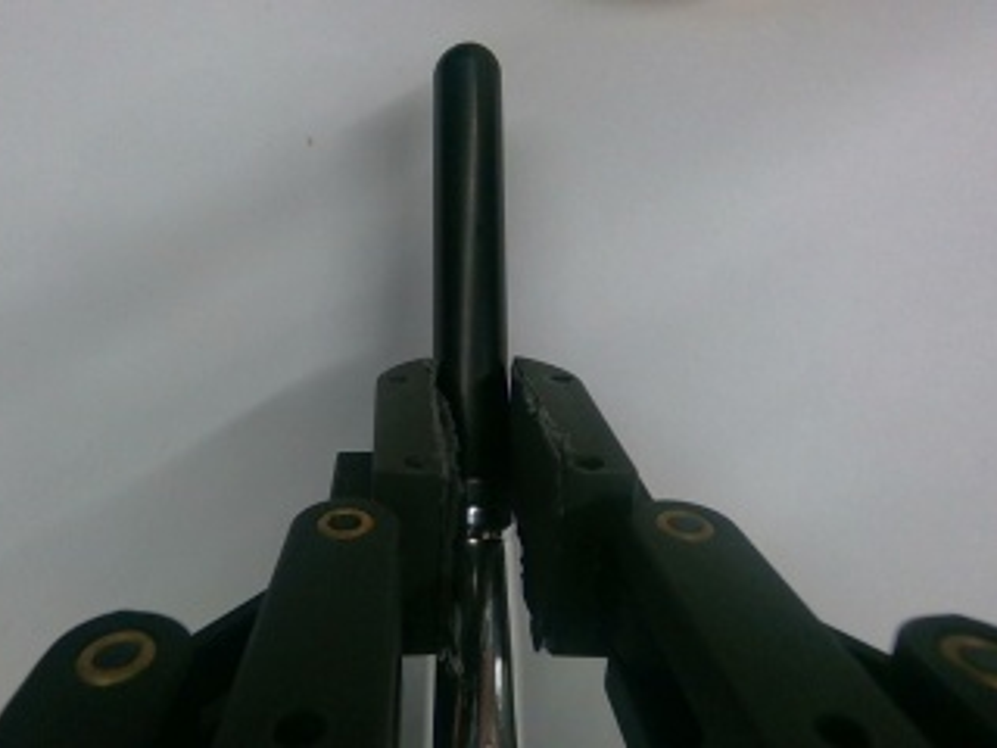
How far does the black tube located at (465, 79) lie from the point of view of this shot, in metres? About 0.094 m.
